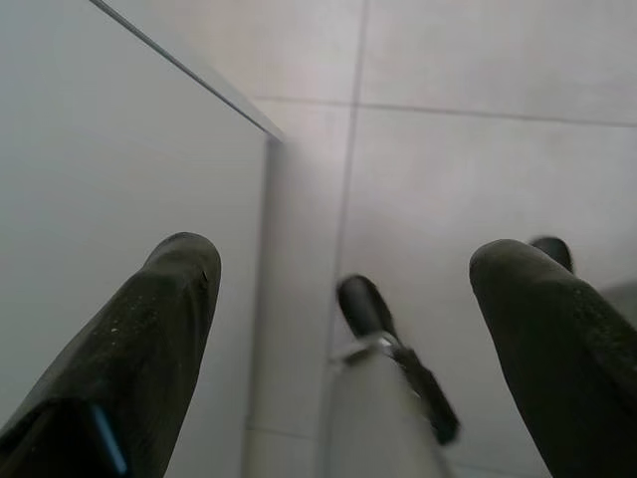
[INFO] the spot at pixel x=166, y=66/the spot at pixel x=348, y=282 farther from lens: the spot at pixel x=348, y=282
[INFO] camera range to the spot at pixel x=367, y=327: 651 millimetres
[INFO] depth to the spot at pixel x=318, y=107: 642 millimetres
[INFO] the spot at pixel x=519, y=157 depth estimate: 615 millimetres
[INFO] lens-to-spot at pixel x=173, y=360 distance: 70 millimetres
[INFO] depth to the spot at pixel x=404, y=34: 618 millimetres
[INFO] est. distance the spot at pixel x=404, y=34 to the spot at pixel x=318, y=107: 170 millimetres
